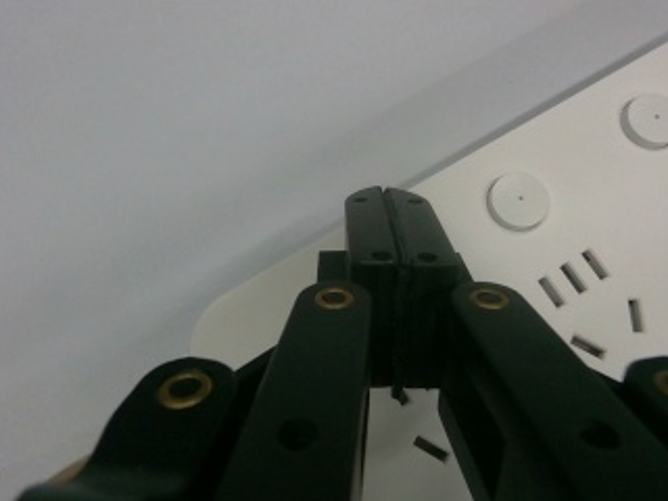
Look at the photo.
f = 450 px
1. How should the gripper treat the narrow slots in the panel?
Keep the fingertips out of them.
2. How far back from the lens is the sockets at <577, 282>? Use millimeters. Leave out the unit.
103
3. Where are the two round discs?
They are on the pale panel, near its upper edge and next to the narrow slots.
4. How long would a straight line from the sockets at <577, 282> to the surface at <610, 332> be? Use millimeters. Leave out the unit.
13
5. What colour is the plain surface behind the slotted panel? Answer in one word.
White
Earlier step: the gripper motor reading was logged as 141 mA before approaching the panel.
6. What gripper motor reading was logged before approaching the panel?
The gripper motor reading was 141 mA.
